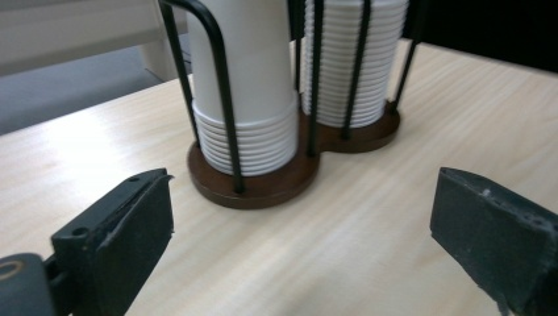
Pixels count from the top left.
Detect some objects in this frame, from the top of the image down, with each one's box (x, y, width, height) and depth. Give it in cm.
1. white paper cup stack: [303, 0, 105, 128], 19.7 cm
2. white paper cup stack: [187, 0, 110, 176], 15.2 cm
3. brown wooden cup holder: [187, 101, 213, 108], 20.0 cm

